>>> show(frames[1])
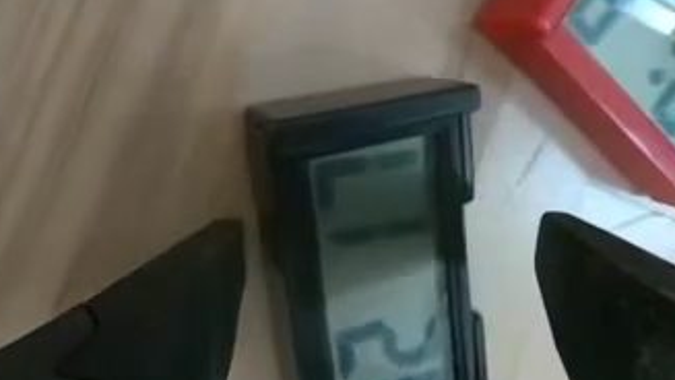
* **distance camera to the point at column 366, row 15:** 4 in
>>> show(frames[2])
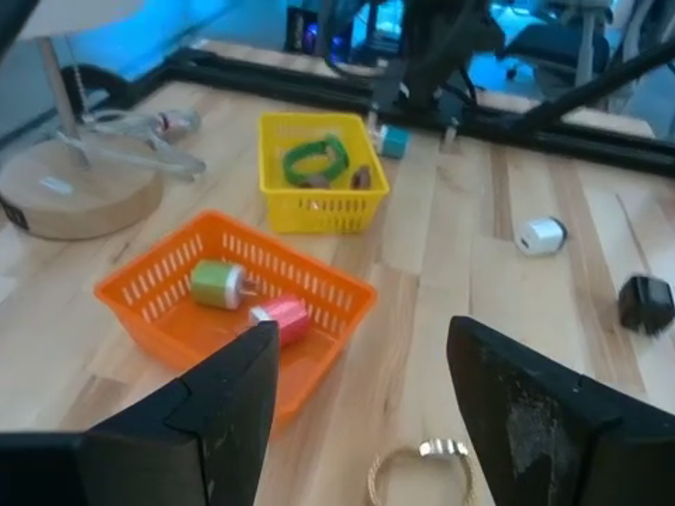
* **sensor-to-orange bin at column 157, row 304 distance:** 13 in
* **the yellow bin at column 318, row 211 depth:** 16 in
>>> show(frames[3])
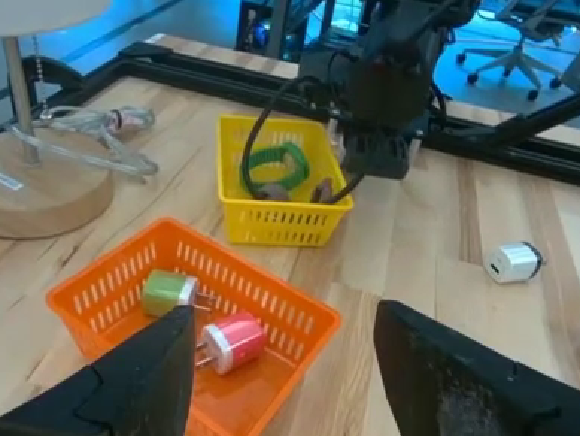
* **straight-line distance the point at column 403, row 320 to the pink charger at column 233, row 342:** 9 in
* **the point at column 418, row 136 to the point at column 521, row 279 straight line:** 9 in
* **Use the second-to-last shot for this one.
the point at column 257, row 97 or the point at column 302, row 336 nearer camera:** The point at column 302, row 336
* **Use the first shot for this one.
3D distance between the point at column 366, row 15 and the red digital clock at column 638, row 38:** 2 in
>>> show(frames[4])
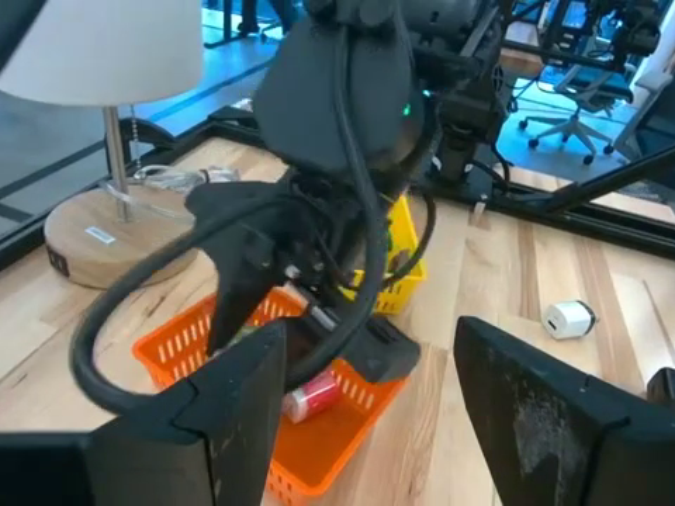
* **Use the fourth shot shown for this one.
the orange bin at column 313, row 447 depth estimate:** 12 in
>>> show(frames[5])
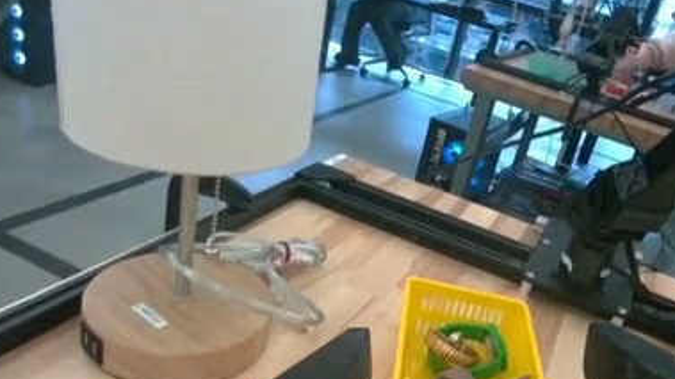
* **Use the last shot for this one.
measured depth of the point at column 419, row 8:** 169 in
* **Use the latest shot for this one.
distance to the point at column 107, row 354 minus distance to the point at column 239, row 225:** -9 in
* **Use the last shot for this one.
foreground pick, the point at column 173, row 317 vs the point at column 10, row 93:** The point at column 173, row 317
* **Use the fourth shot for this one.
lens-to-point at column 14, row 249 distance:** 17 in
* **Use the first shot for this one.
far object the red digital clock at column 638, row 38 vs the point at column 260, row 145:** The red digital clock at column 638, row 38
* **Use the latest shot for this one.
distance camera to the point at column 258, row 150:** 15 in
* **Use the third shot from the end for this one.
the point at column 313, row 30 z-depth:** 112 in
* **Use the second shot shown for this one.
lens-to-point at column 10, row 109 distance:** 92 in
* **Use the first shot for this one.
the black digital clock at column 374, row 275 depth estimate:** 4 in
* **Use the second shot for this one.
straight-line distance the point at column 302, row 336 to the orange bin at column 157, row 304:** 4 in
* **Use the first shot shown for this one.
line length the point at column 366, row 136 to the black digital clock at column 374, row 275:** 1 in
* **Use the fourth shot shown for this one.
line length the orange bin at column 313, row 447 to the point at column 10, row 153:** 106 in
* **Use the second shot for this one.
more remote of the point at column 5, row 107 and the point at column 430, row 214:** The point at column 5, row 107
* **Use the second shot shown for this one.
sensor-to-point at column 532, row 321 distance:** 15 in
